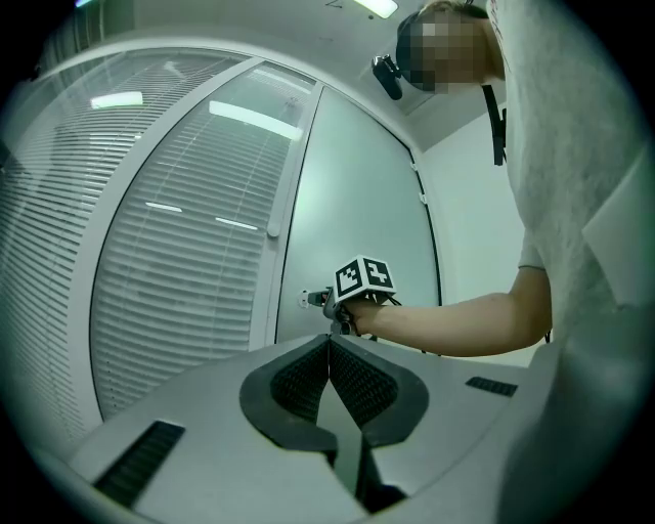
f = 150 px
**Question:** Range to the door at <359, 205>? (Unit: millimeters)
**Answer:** Approximately 558 millimeters.

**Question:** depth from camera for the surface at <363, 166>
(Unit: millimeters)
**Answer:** The depth is 637 millimeters.

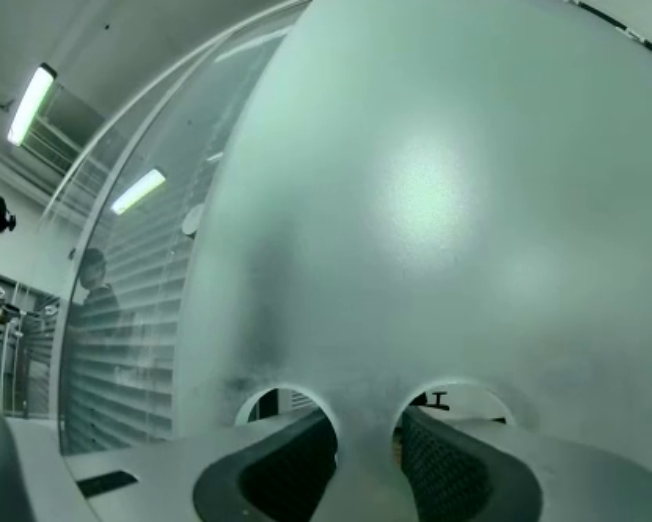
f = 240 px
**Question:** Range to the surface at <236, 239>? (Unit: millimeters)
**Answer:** Approximately 157 millimeters.

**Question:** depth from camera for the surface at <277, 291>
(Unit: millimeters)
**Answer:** The depth is 134 millimeters.

